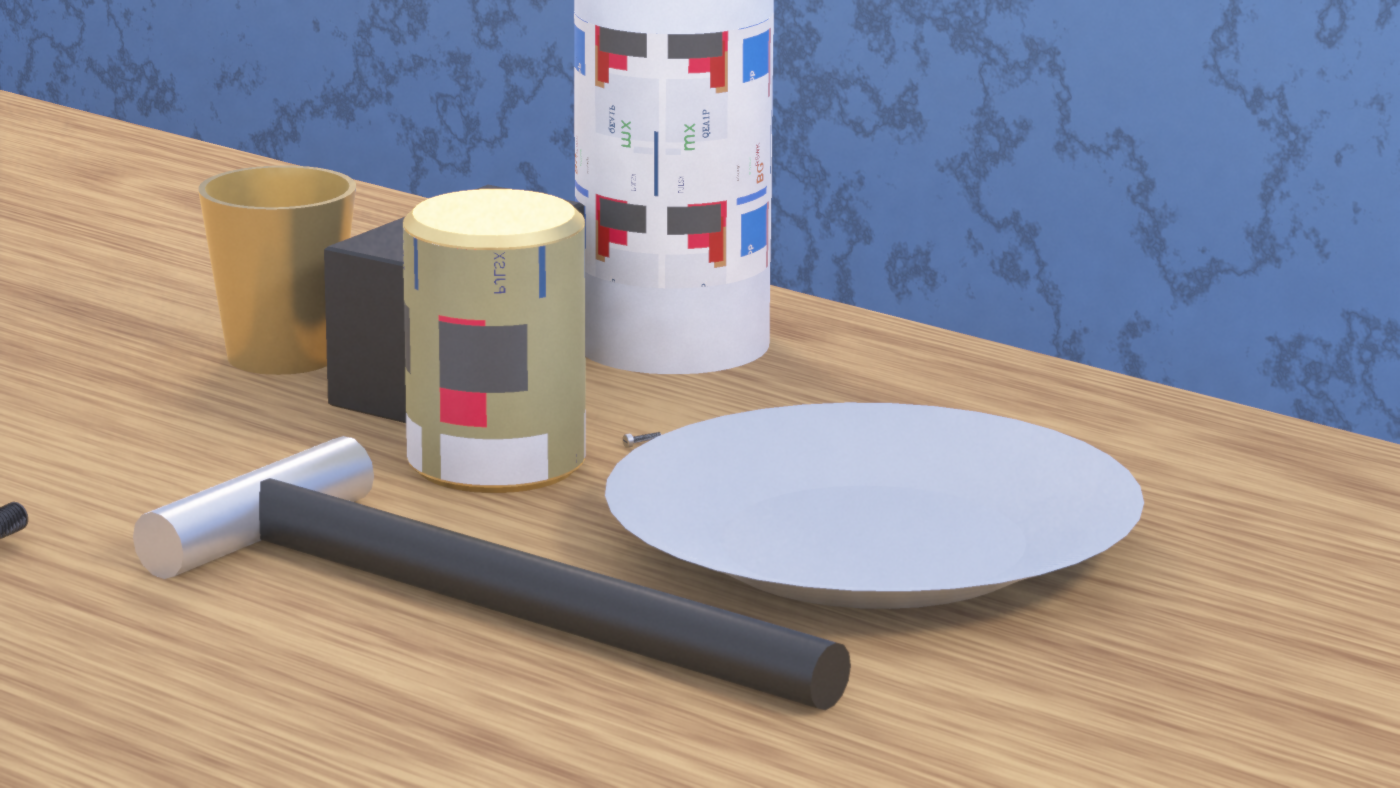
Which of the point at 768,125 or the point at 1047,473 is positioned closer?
the point at 1047,473

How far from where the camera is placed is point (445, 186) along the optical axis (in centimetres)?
228.9

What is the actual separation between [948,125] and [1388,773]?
2.317 ft

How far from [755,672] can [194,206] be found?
26.89 inches

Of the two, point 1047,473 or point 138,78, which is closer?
point 1047,473

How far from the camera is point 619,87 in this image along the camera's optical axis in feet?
5.793

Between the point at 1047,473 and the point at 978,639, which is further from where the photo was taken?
the point at 1047,473

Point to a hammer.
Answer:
(479, 573)

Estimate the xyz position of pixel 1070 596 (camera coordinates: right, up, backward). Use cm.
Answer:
(14.2, -7.8, -155.5)

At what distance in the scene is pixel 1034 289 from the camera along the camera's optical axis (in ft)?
6.683

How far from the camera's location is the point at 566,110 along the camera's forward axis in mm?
2214

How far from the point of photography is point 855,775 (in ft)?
4.586

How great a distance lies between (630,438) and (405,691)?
0.270 m

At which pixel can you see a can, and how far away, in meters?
[495, 340], 1.632 meters

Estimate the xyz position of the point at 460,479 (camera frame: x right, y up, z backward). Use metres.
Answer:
(-0.098, -0.035, -1.654)

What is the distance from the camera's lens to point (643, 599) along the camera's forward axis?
4.871 ft

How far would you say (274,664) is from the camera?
1487mm

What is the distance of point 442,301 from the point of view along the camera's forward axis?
64.28 inches

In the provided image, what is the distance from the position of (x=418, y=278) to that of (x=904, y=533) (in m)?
0.222
